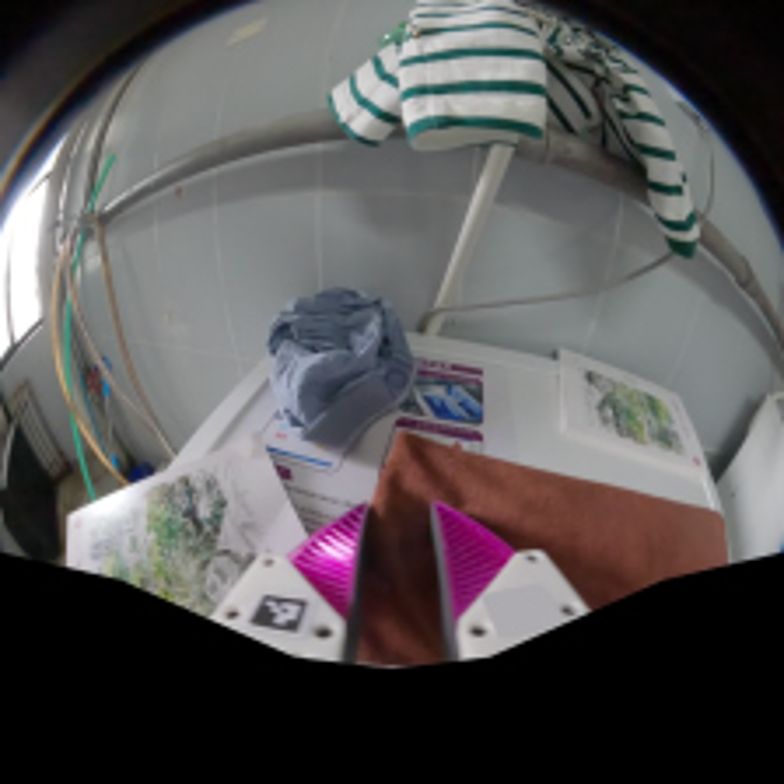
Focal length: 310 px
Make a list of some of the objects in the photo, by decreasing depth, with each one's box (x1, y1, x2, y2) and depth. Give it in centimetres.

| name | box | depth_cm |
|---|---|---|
| crumpled blue cloth | [266, 287, 413, 448] | 25.9 |
| metal pipe | [427, 144, 514, 336] | 18.3 |

